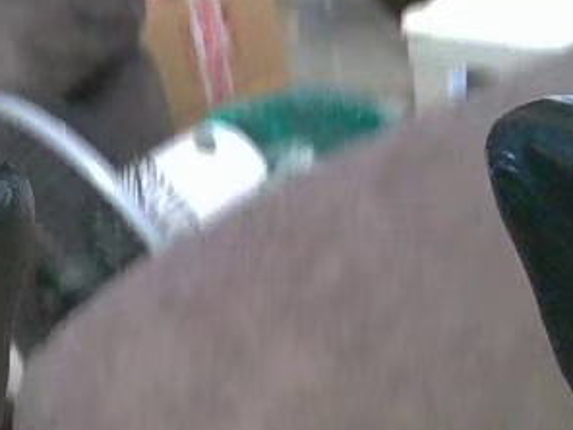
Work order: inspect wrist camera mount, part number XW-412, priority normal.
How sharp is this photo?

The photo is quite blurry, with few crisp details.

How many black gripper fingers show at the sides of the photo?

Two

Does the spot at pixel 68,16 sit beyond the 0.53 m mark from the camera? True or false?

True.

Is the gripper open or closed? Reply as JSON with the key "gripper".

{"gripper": "open"}

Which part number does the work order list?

XW-412

